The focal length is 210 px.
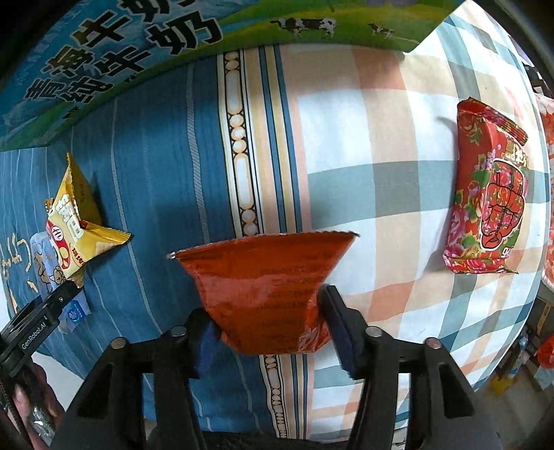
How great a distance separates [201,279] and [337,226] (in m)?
0.069

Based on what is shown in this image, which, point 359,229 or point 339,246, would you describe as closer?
point 339,246

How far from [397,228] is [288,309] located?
7.3cm

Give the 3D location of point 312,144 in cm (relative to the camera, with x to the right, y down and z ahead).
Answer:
(1.7, -4.3, 9.5)

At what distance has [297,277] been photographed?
8.1cm

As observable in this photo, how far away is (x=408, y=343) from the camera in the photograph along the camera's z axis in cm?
6.7

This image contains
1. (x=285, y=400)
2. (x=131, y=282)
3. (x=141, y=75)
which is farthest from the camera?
(x=285, y=400)

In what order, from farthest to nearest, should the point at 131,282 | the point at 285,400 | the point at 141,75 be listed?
the point at 285,400
the point at 131,282
the point at 141,75

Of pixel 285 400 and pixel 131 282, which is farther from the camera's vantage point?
pixel 285 400

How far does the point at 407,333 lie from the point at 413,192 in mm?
106

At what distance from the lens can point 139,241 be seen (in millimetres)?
105

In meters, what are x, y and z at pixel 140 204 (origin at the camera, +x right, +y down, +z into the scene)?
(-0.076, -0.016, 0.100)

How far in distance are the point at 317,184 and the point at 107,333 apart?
19.6 centimetres

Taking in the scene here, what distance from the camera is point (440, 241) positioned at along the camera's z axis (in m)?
0.104

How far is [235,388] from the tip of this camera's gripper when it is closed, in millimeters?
103

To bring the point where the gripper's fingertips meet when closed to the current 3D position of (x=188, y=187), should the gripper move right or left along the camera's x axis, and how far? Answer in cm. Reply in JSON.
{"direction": "left", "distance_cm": 4.5}

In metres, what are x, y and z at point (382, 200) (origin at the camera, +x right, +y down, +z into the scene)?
(0.055, -0.017, 0.101)

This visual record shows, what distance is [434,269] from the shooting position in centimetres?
11.1

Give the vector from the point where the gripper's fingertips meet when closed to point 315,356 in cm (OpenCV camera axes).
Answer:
(2.6, 5.1, 0.2)

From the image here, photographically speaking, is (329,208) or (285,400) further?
(285,400)

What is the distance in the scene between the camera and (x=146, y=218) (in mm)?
102

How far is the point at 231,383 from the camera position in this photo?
14.0 cm

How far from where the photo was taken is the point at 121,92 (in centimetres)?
7.9

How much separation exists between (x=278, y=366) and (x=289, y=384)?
2.8cm

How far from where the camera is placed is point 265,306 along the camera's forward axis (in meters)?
0.086

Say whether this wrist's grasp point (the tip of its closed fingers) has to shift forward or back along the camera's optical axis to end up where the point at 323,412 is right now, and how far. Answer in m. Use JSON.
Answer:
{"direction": "forward", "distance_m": 0.026}

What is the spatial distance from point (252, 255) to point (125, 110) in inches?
4.47
